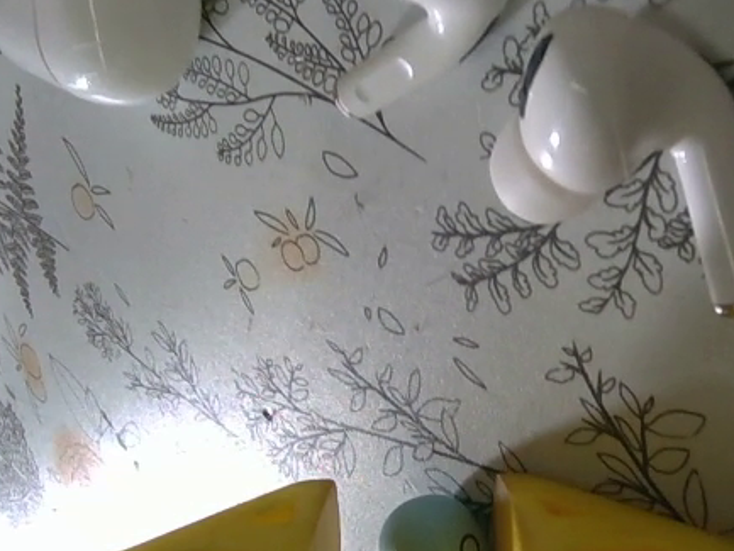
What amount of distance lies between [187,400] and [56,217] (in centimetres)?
5.3

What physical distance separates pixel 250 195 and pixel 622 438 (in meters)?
0.067

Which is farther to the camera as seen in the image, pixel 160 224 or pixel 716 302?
pixel 160 224

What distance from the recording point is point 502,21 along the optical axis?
7.3 centimetres

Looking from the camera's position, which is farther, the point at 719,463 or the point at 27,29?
the point at 27,29

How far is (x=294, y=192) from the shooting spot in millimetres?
102

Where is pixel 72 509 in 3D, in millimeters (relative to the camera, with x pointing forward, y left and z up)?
(201, 86, -69)

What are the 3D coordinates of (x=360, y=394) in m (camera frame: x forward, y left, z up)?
(0.106, 0.001, -0.019)

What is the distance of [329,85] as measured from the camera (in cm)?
9.2

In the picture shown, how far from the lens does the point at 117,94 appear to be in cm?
10.0

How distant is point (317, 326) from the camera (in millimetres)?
108

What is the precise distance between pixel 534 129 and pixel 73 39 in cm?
6.8

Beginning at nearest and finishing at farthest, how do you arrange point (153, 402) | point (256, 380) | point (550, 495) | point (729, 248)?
point (729, 248) → point (550, 495) → point (256, 380) → point (153, 402)

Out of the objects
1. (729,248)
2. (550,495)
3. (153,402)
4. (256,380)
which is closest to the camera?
(729,248)

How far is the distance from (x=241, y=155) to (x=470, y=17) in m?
0.051

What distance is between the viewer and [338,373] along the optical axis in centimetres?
10.8

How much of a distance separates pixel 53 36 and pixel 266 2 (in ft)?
0.098

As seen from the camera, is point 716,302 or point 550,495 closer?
point 716,302

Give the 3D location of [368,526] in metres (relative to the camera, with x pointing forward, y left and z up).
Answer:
(0.114, 0.000, -0.043)

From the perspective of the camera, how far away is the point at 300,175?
100mm

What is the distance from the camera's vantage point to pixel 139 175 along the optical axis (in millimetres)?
128

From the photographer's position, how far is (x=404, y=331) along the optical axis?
96 millimetres

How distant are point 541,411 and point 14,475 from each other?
0.204 metres
